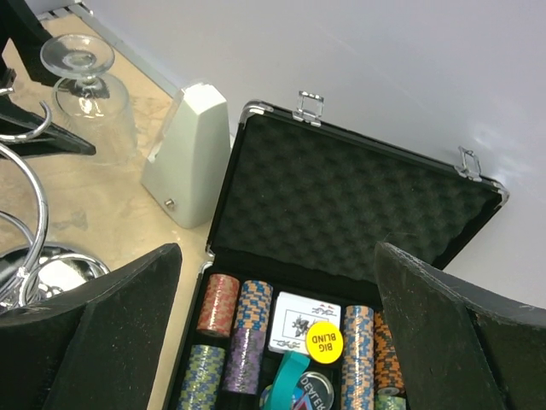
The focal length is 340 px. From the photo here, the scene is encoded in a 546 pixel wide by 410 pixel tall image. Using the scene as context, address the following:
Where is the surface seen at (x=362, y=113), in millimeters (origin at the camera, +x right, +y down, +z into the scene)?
(105, -123, 425)

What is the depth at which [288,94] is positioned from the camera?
477 mm

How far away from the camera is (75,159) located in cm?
47.7

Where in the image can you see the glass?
(84, 94)

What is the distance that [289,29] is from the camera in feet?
1.373

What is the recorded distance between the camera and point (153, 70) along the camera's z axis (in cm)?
60.2

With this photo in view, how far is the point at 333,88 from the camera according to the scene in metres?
0.429

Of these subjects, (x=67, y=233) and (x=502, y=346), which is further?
(x=67, y=233)

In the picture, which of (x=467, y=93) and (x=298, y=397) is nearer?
(x=467, y=93)

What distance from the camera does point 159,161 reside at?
413 mm

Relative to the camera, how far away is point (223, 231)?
1.352ft

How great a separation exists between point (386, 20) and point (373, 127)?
0.403 ft

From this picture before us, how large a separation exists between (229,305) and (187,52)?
0.412 meters

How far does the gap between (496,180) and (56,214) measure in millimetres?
540

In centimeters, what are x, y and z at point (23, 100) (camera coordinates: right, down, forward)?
(-38.4, -16.5, 49.7)

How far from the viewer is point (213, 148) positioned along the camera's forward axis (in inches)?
14.67

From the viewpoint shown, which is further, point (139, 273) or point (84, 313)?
point (139, 273)

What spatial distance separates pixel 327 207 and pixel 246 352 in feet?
0.617
